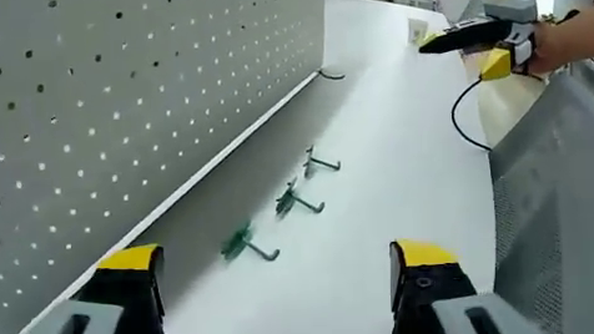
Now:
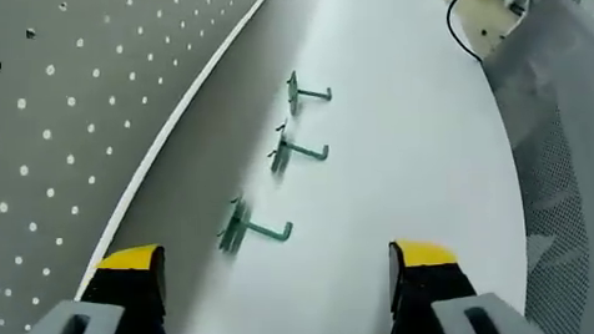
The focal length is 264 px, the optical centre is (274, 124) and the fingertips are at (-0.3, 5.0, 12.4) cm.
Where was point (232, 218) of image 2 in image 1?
[237, 233]
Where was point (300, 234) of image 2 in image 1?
[288, 260]
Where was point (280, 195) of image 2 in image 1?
[279, 229]
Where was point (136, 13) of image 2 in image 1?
[185, 87]
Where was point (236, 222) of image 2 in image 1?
[239, 238]
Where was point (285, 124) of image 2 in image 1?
[294, 181]
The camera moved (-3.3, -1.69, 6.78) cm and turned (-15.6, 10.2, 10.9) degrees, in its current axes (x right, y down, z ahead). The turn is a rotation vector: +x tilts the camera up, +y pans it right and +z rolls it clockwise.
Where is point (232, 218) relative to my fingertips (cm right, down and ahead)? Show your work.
In image 1: (237, 233)
Lens distortion: too large to triangulate
Estimated depth ~ 17.2 cm
Right of the camera ~ -2.9 cm
Down from the camera ~ 6.5 cm
From the fingertips = (right, down, depth) - fingertips = (-2.9, 6.5, 17.2) - (-0.3, 5.0, 12.4) = (-2.6, 1.5, 4.8) cm
Between the fingers? no
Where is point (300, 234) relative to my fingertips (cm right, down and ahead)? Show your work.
In image 1: (288, 260)
Lens distortion: too large to triangulate
Estimated depth ~ 17.4 cm
Right of the camera ~ 1.8 cm
Down from the camera ~ 7.8 cm
From the fingertips = (right, down, depth) - fingertips = (1.8, 7.8, 17.4) - (-0.3, 5.0, 12.4) = (2.1, 2.8, 5.0) cm
Between the fingers? no
